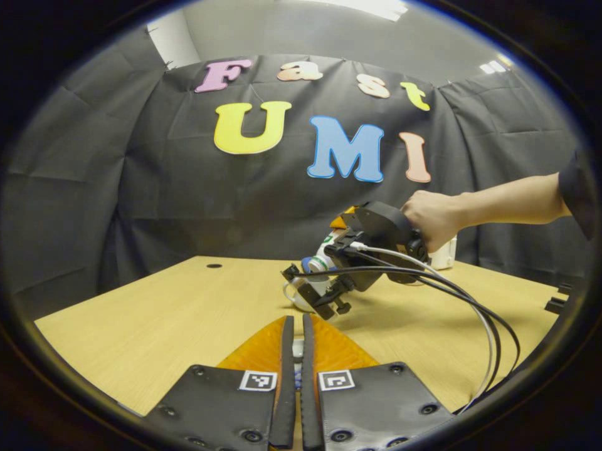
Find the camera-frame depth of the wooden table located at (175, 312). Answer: 29.3 cm
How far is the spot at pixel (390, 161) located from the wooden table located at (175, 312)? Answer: 100.7 cm
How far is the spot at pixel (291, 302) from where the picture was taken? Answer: 40.2 cm
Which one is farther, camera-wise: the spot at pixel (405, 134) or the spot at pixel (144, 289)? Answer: the spot at pixel (405, 134)
